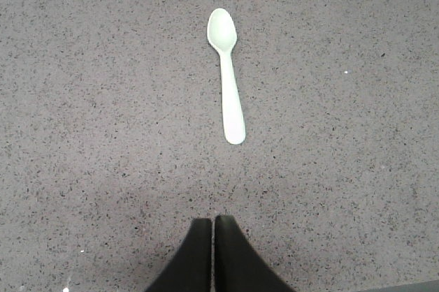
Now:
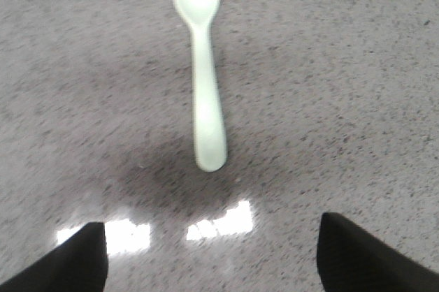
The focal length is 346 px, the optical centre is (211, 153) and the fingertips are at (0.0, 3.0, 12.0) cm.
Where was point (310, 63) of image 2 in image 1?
[303, 78]
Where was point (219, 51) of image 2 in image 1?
[238, 69]
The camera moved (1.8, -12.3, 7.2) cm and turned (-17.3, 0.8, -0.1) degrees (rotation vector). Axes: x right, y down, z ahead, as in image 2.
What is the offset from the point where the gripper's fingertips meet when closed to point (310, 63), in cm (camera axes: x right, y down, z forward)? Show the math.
Same point in image 1: (303, 78)
Lens distortion: small
Corrected for the turn = (303, 78) rotated by (17.3, -0.8, 0.1) degrees = (309, -42)
Shift in y = -42 - 63 = -105 px
Pixels from centre = -42 - 153 = -195 px
Depth = (focal length × move down - pixels from centre × move ahead) / shift = (346 × (-12.3) - (-195) × 7.2) / (-105) = (-4255.8 - (-1404)) / (-105) = -2851.8 / (-105) = 27.2 cm
Right of the camera = (x - centre x) × depth / focal length = (310 - 211) × 27.2 / 346 = 7.8 cm
Down from the camera = (y - centre y) × depth / focal length = (63 - 153) × 27.2 / 346 = -7.1 cm
Offset = (right, down, depth) - fingertips = (7.8, -7.1, 27.2) - (0.0, 3.0, 12.0) = (7.8, -10.1, 15.2) cm
Between the fingers? no
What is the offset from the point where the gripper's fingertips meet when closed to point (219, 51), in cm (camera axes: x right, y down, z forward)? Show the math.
Same point in image 1: (238, 69)
Lens distortion: small
Corrected for the turn = (238, 69) rotated by (17.3, -0.8, 0.1) degrees = (237, -54)
Shift in y = -54 - 51 = -105 px
Pixels from centre = -54 - 153 = -207 px
Depth = (focal length × move down - pixels from centre × move ahead) / shift = (346 × (-12.3) - (-207) × 7.2) / (-105) = (-4255.8 - (-1490.4)) / (-105) = -2765.4 / (-105) = 26.3 cm
Right of the camera = (x - centre x) × depth / focal length = (219 - 211) × 26.3 / 346 = 0.6 cm
Down from the camera = (y - centre y) × depth / focal length = (51 - 153) × 26.3 / 346 = -7.8 cm
Offset = (right, down, depth) - fingertips = (0.6, -7.8, 26.3) - (0.0, 3.0, 12.0) = (0.6, -10.8, 14.3) cm
Between the fingers? no
